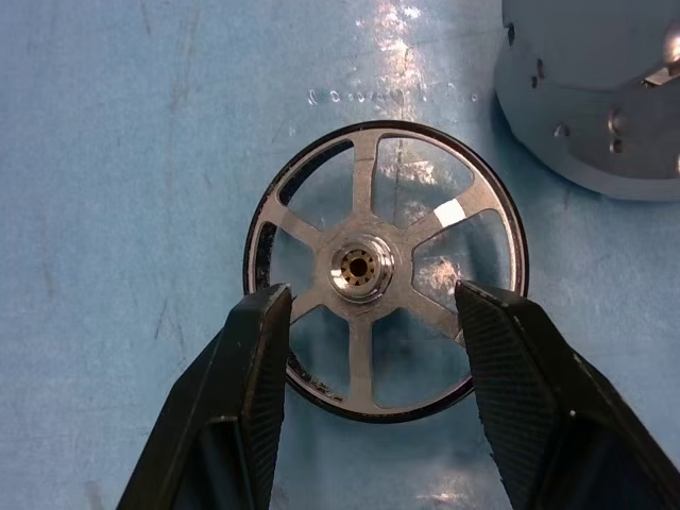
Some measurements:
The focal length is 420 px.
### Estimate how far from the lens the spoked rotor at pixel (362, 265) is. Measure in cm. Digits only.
11.5

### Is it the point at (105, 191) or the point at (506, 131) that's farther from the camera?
point at (105, 191)

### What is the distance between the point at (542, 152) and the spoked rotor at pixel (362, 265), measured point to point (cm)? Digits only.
6.8

